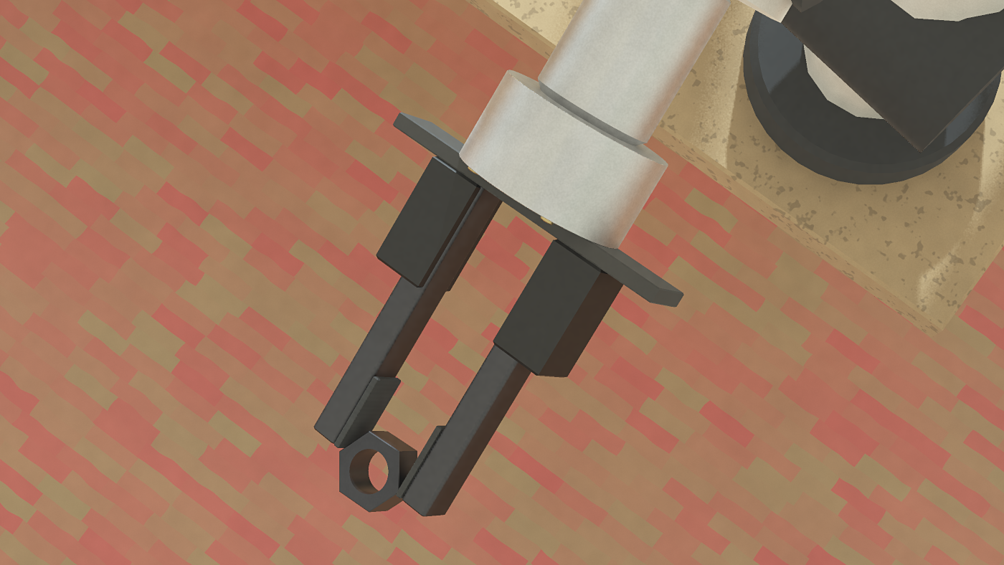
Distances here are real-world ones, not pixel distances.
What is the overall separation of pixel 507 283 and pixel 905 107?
93.2 cm

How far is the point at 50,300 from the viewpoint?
5.763 ft

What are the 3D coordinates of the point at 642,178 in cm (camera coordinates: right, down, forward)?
(4.8, -3.6, 60.4)

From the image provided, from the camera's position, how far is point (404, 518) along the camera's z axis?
1717 millimetres

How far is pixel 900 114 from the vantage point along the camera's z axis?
0.857 metres

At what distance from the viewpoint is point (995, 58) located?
0.818 m

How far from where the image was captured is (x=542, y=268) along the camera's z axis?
612 mm

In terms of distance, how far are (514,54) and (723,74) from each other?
0.827 m

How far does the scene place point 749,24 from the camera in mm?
995

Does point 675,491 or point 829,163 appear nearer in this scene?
point 829,163

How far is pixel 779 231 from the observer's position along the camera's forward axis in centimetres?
176.7

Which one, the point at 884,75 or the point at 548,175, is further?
the point at 884,75

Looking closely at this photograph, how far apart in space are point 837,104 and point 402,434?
867 millimetres

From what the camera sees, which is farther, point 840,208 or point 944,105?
point 840,208

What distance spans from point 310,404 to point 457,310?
0.566 feet

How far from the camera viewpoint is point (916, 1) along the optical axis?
0.818 metres

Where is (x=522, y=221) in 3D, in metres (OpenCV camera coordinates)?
(0.021, -0.062, 1.770)

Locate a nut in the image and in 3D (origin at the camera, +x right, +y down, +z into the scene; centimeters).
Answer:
(358, 469), at (-5.3, 7.0, 65.3)
